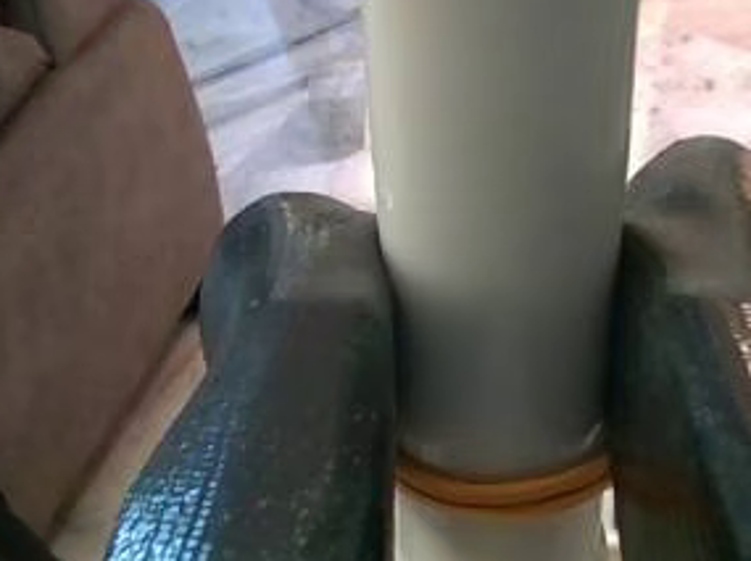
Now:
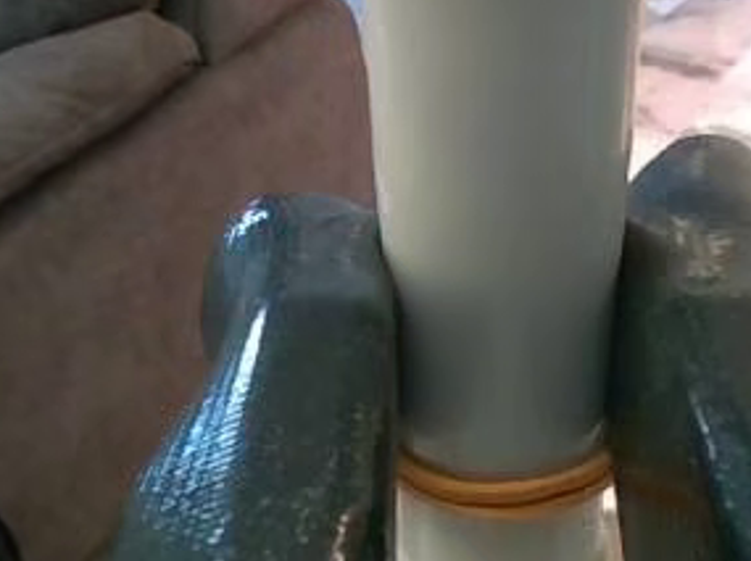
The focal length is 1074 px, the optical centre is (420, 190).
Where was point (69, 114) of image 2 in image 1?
out of view
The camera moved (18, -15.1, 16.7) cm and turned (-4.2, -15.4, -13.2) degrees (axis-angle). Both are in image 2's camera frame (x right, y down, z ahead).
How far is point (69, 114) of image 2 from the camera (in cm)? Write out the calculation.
Match in image 1: out of view, so can't triangulate
Depth ≈ 89.4 cm
